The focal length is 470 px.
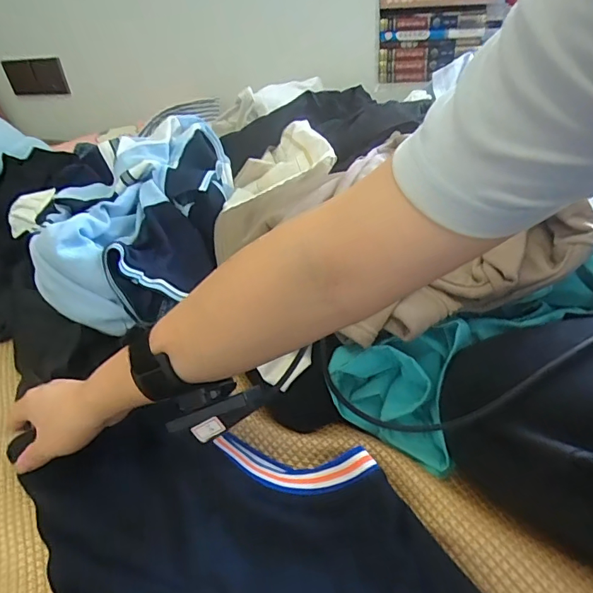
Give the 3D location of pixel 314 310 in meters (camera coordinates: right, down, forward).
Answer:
(0.011, 0.008, 0.275)

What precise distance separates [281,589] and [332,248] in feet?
0.79

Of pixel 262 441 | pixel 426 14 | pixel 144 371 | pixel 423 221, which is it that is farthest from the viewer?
pixel 426 14

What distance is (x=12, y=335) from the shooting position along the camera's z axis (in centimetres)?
56.0

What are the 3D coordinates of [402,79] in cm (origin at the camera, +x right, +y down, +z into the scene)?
(24.6, -50.1, 108.5)

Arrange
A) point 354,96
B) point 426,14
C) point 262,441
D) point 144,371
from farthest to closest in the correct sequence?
point 426,14, point 354,96, point 262,441, point 144,371

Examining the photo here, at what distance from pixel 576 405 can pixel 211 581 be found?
279mm

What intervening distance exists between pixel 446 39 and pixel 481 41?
0.255ft

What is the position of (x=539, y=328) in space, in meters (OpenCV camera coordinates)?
(0.203, 0.027, 0.394)

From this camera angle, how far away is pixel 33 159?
0.80 metres

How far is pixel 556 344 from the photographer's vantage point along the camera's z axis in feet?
1.14

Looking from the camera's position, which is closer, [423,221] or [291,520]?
[423,221]

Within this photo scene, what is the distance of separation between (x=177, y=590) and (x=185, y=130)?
55.7cm

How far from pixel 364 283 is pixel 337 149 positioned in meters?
0.41

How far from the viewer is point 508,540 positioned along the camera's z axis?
324 mm

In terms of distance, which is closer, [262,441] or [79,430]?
[79,430]

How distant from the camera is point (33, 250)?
22.11 inches

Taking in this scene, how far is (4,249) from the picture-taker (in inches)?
28.14

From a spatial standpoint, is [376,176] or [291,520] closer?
[376,176]

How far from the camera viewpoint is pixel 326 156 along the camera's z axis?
0.56 m

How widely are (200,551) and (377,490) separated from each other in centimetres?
13.7

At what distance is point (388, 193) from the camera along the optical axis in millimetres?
232

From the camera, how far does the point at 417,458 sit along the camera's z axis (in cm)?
38.5
